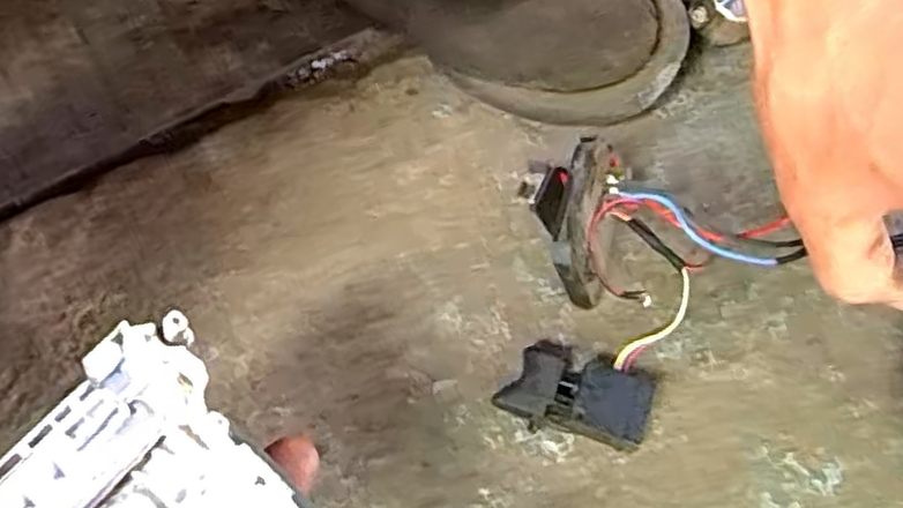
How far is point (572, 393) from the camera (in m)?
0.300
